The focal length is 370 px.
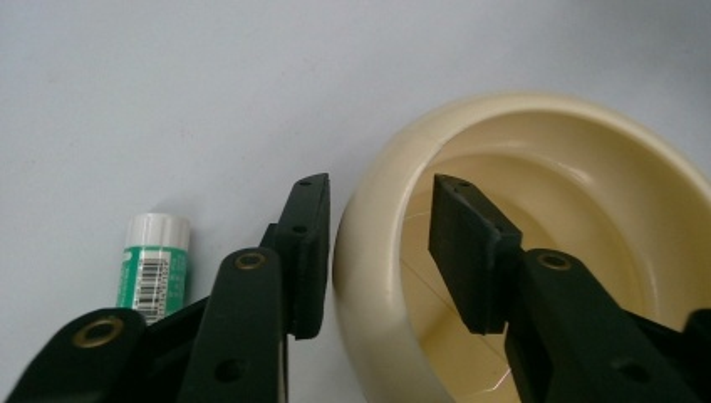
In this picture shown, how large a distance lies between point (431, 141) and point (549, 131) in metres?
0.045

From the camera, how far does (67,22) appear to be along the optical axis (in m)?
0.208

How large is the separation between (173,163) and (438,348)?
0.514ft

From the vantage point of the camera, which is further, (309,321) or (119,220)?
(119,220)

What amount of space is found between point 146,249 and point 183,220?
1.9 cm

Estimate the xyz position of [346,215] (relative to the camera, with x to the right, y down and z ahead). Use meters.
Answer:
(-0.002, 0.003, 0.083)

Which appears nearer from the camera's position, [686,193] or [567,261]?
[567,261]

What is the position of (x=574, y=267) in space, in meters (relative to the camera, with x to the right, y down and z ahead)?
(0.043, 0.013, 0.070)

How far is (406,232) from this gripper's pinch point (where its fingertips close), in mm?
66

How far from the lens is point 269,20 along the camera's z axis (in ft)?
0.712

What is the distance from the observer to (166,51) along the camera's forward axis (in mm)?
206

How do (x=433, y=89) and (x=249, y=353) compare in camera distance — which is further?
(x=433, y=89)

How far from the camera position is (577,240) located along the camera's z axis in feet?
0.435

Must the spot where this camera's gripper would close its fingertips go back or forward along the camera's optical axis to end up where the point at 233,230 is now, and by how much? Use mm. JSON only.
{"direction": "forward", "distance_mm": 65}

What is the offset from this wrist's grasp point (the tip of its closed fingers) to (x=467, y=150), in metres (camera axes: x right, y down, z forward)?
(0.027, -0.019, 0.010)

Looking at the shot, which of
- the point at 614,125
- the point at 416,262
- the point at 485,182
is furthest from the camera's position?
the point at 416,262

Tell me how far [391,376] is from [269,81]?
0.176 m

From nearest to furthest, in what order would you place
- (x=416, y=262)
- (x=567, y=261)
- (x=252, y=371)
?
1. (x=252, y=371)
2. (x=567, y=261)
3. (x=416, y=262)

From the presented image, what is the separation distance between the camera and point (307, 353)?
162 mm

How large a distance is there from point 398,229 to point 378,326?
0.068 feet

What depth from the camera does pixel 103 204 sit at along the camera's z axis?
17.7cm

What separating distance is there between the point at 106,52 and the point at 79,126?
0.047 m

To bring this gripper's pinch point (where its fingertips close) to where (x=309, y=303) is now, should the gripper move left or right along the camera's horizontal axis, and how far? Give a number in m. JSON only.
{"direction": "left", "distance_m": 0.020}

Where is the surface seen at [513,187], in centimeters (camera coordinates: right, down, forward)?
(5.7, -0.5, 13.2)

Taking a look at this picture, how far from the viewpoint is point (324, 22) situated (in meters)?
0.219

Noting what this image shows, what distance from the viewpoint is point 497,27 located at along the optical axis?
0.226m

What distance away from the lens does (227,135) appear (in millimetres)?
192
